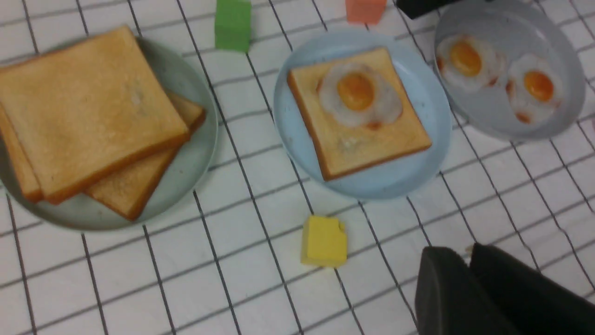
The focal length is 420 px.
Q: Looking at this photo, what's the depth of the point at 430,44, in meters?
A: 0.490 meters
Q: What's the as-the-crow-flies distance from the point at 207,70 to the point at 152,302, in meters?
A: 0.226 meters
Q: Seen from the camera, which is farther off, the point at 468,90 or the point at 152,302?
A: the point at 468,90
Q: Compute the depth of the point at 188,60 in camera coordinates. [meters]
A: 0.425 meters
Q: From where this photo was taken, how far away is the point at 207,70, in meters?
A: 0.425 meters
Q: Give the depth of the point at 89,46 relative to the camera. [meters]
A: 0.372 meters
